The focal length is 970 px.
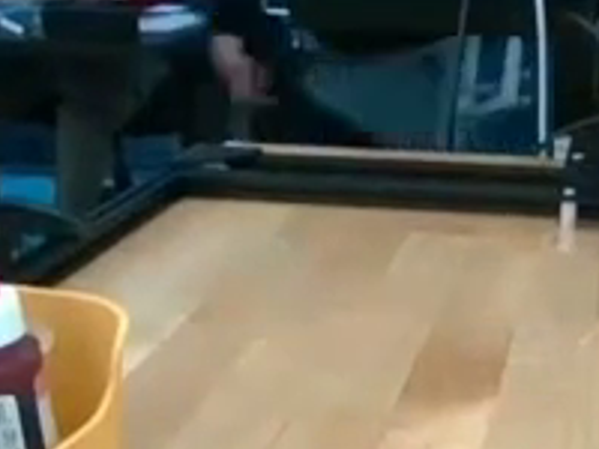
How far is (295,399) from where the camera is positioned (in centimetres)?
48.1

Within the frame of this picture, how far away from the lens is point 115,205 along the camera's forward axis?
74.9 centimetres

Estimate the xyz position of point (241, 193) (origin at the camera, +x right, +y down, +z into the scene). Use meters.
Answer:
(-0.042, -0.023, 0.812)

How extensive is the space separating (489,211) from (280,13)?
0.474 metres

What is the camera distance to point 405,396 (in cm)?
47.6

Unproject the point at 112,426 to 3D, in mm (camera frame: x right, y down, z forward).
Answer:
(-68, 77, 382)

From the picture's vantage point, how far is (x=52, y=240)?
2.210 feet

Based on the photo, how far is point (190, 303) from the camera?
1.979 feet

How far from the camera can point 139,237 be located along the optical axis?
28.45 inches

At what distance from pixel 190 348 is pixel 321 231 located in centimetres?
20.2

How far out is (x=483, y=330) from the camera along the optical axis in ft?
1.767

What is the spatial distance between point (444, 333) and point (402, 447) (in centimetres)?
12.5

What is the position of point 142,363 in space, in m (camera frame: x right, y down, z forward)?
(-0.079, 0.074, 0.531)

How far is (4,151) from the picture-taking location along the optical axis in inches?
120.76

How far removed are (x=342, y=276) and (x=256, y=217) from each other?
0.143 metres

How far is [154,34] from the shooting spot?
2106 mm
